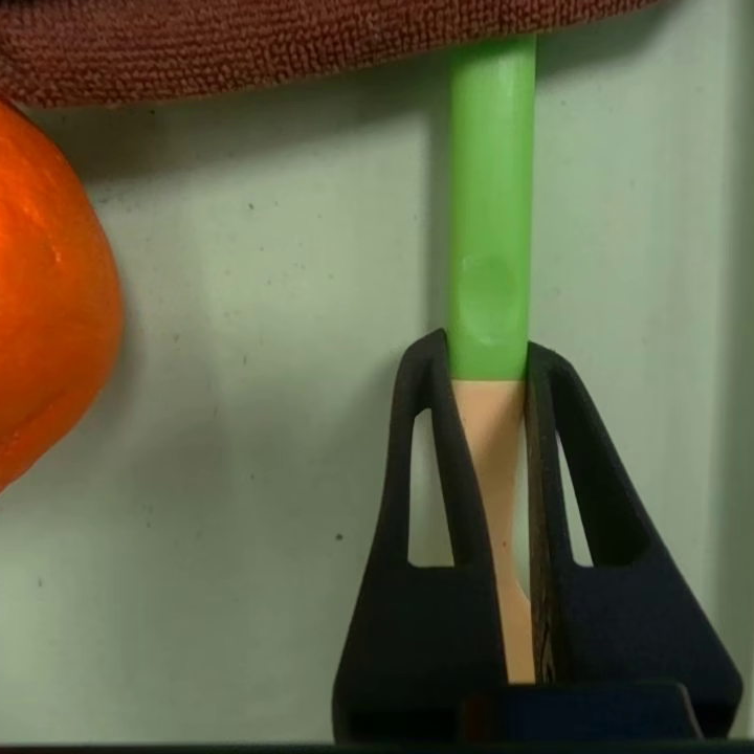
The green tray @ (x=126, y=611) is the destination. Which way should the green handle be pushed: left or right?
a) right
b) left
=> b)
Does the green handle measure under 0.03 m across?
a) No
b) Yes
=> b)
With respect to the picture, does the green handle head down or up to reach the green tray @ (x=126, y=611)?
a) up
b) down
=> b)
